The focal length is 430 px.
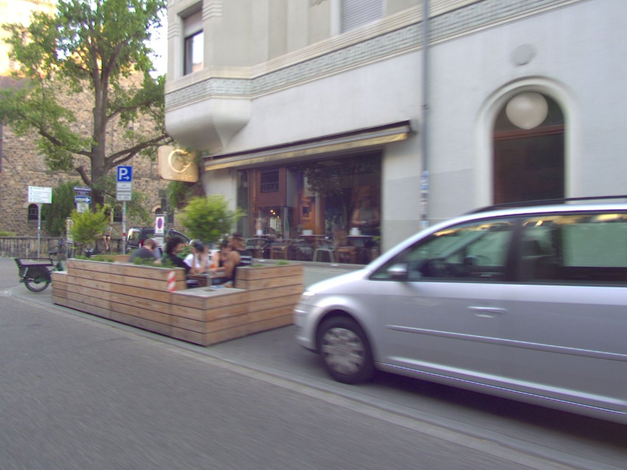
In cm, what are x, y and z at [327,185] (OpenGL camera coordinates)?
(54, 194, -1736)

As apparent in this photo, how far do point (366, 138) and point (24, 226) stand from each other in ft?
124

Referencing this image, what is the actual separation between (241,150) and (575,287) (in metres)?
8.62

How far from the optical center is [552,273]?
10.1ft

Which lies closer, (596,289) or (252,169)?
(596,289)

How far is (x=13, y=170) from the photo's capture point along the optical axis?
117ft

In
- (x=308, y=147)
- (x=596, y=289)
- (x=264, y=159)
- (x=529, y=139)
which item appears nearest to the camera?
(x=596, y=289)

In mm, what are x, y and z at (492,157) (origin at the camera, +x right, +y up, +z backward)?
(2953, 1246, -7337)

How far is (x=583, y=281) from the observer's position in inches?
115

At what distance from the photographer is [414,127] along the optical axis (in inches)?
315

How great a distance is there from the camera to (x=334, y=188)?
17121 mm

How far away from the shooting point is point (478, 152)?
732 cm

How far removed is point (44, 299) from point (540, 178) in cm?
1184

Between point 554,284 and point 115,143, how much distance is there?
42.4 m

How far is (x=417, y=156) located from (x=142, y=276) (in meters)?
5.09

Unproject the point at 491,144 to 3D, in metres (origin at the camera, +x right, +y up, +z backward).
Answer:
(2.96, 1.46, -7.36)

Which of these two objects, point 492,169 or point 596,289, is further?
point 492,169

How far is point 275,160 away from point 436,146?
12.8 ft

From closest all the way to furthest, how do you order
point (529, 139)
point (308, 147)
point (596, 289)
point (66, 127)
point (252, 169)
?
1. point (596, 289)
2. point (529, 139)
3. point (308, 147)
4. point (252, 169)
5. point (66, 127)

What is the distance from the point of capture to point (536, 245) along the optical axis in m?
3.17

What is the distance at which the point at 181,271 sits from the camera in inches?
230

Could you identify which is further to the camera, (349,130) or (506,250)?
(349,130)

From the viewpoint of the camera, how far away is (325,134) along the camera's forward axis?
29.3ft
